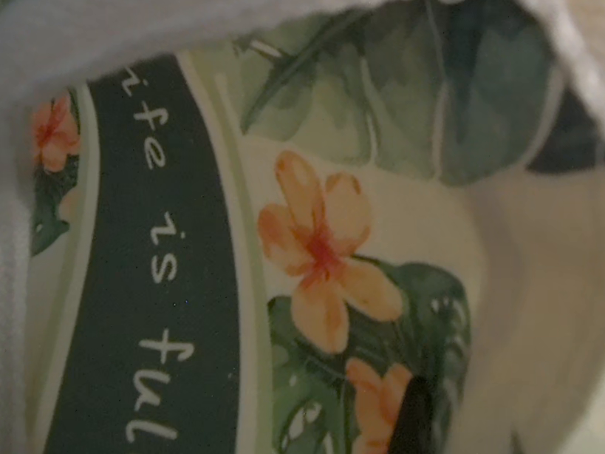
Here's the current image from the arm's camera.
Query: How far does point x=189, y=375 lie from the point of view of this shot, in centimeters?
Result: About 12.6 centimeters.
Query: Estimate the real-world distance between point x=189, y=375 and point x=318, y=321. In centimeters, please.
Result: About 3.4 centimeters.
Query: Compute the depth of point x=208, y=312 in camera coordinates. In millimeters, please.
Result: About 123 millimeters.
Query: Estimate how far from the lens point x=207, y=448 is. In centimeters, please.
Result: About 12.3 centimeters.
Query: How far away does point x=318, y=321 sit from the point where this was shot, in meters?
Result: About 0.109 meters.
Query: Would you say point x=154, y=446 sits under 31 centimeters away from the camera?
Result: Yes.
